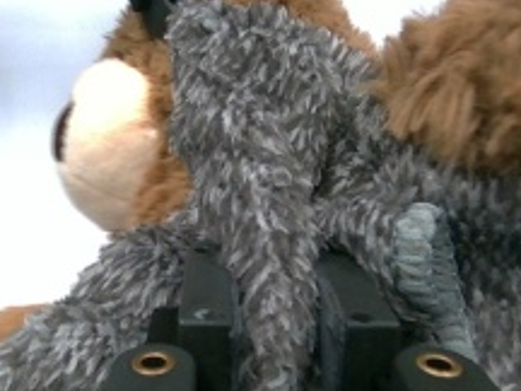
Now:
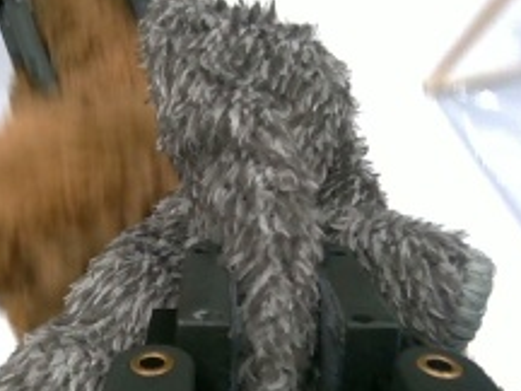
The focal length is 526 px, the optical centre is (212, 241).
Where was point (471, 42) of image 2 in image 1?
hidden
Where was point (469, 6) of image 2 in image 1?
hidden
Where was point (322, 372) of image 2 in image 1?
on the gripper
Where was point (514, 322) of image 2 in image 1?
out of view
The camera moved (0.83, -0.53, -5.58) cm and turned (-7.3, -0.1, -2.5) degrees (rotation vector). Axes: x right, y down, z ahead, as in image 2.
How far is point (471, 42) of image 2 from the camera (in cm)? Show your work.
Match in image 1: hidden, so can't triangulate
Estimated depth ≈ 32.6 cm
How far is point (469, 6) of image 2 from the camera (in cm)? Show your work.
Match in image 1: hidden, so can't triangulate
Estimated depth ≈ 42.5 cm
